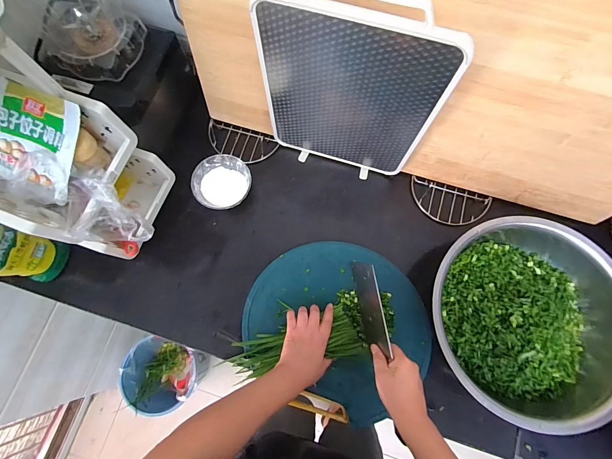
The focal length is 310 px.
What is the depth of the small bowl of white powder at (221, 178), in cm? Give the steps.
Opposite edges: (190, 182), (251, 182)
True size ≈ 13.3 cm
Apparent size = 251 - 190 = 61 px
Depth = focal length × true size / apparent size = 310 × 13.3 / 61 = 67.6 cm
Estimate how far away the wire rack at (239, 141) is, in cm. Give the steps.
Opposite edges: (208, 127), (279, 148)
True size ≈ 17.2 cm
Apparent size = √((279 - 208)² + (148 - 127)²) = 74 px
Depth = focal length × true size / apparent size = 310 × 17.2 / 74 = 72.1 cm
